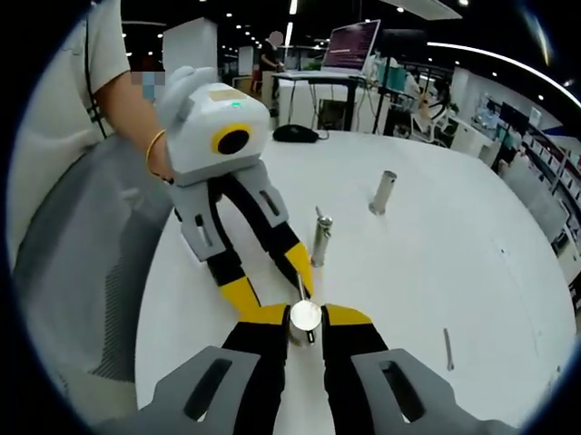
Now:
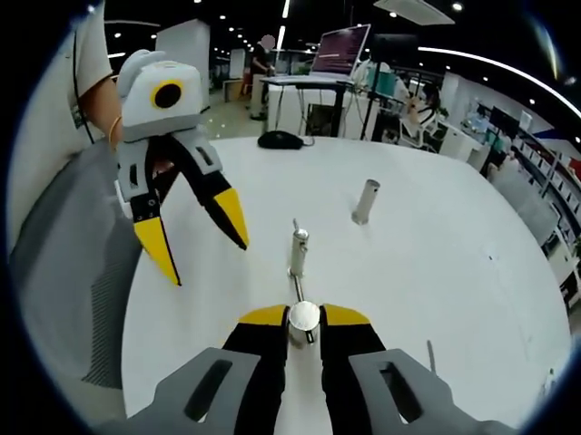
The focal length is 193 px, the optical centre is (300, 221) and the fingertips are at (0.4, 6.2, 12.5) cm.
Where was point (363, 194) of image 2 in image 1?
[380, 185]
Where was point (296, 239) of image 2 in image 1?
[320, 225]
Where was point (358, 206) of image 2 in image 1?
[375, 197]
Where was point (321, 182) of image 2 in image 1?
[338, 174]
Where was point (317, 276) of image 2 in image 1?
[335, 265]
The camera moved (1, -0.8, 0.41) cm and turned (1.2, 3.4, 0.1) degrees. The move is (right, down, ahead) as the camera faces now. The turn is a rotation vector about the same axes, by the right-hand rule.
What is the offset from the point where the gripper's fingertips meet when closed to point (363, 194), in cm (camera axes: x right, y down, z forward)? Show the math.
Match in image 1: (380, 185)
Lens distortion: small
With the camera's turn undone = (380, 185) rotated by (-1.2, -3.4, -0.1) degrees = (367, 190)
Shift in x = 367 - 363 = 4 px, too small to triangulate
Estimated depth ≈ 24.5 cm
Right of the camera ≈ 8.4 cm
Down from the camera ≈ -3.7 cm
From the fingertips = (right, down, depth) - fingertips = (8.4, -3.7, 24.5) - (0.4, 6.2, 12.5) = (8.0, -9.9, 12.0) cm
Between the fingers? no
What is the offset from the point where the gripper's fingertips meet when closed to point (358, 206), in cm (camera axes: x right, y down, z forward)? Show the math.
Match in image 1: (375, 197)
Lens distortion: small
With the camera's turn undone = (375, 197) rotated by (-1.2, -3.4, -0.1) degrees = (362, 201)
Shift in y = 201 - 206 = -5 px, too small to triangulate
Estimated depth ≈ 26.1 cm
Right of the camera ≈ 8.1 cm
Down from the camera ≈ -2.2 cm
From the fingertips = (right, down, depth) - fingertips = (8.1, -2.2, 26.1) - (0.4, 6.2, 12.5) = (7.7, -8.4, 13.6) cm
Between the fingers? no
